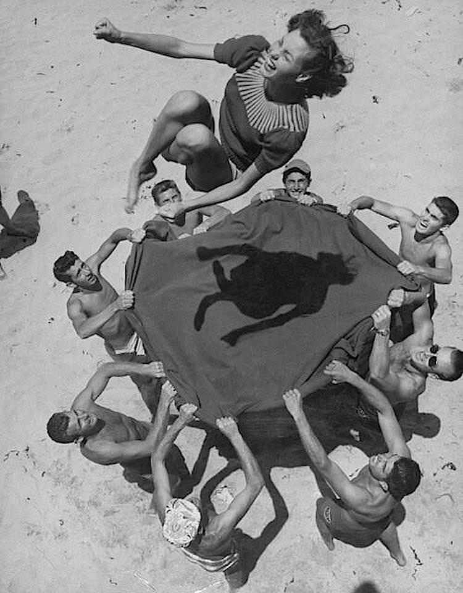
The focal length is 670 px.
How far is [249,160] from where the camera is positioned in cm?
386

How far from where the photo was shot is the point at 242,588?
156 inches

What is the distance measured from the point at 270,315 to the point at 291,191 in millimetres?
977

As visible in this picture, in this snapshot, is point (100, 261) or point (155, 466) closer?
point (155, 466)

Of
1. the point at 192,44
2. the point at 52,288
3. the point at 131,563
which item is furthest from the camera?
the point at 52,288

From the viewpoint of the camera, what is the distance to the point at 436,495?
4105 mm

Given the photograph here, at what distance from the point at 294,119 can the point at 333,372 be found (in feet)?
4.30

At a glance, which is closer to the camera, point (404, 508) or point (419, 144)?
point (404, 508)

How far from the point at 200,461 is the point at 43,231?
217 centimetres

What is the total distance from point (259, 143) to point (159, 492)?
1.91 meters

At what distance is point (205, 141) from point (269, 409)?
61.2 inches

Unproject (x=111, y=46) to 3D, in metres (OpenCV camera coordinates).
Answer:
(-1.04, -2.16, 5.76)

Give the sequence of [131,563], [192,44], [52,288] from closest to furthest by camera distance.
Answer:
[192,44] → [131,563] → [52,288]

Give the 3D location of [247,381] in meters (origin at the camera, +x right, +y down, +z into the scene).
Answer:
(0.08, 0.45, 3.52)

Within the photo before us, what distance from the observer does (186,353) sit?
3.58 m

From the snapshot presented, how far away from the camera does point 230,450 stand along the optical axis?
4277mm

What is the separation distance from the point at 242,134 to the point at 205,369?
1.29 metres

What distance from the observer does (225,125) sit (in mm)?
3811

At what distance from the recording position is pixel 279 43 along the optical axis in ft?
10.1

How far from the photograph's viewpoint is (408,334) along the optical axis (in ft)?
13.5

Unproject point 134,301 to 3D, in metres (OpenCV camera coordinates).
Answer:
(-0.55, 0.03, 3.78)

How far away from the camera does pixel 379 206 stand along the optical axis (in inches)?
169
